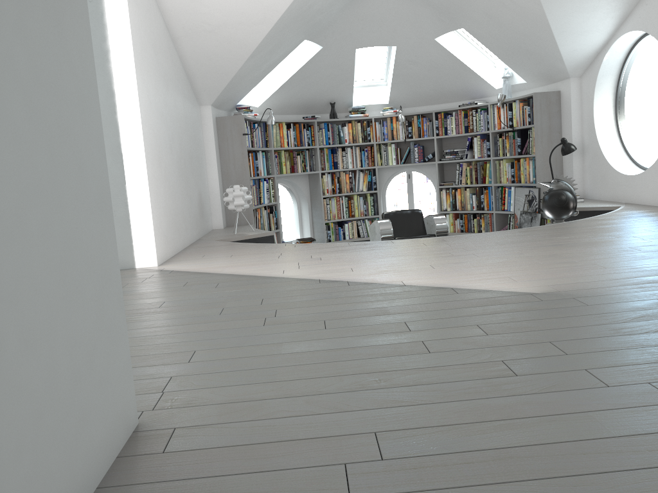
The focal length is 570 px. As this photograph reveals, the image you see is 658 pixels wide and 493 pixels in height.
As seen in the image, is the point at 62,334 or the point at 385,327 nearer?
the point at 62,334

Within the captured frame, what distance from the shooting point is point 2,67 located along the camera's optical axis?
0.98 m

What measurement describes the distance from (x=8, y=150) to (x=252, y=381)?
1051 mm

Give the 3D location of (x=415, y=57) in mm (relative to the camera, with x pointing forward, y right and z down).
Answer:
(8052, 1222, -2434)

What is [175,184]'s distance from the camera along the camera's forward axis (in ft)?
16.7

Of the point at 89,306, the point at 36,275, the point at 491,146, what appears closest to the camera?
the point at 36,275

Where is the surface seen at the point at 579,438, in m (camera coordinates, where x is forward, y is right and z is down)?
(1.27, 0.56, 0.47)

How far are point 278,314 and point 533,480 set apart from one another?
1.59 meters

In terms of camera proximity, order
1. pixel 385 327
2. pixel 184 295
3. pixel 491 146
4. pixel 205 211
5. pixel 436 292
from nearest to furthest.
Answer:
pixel 385 327 < pixel 436 292 < pixel 184 295 < pixel 205 211 < pixel 491 146

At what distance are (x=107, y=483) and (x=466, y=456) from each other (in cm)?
78

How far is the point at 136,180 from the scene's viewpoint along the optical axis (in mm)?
4228

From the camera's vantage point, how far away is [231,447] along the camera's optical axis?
136 cm

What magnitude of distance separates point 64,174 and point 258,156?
6.62m

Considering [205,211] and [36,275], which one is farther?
[205,211]

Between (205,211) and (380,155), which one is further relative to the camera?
(380,155)

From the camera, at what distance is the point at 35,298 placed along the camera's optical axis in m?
1.03

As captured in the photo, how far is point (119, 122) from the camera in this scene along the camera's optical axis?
4.18 meters

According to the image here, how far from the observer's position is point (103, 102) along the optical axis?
13.6 ft

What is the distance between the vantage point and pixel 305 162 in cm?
859

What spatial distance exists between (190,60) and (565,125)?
458cm

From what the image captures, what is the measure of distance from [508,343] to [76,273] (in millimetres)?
1390

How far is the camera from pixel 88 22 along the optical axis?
1.42 metres

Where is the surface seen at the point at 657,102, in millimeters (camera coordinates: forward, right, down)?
(28621, 16515, -6390)
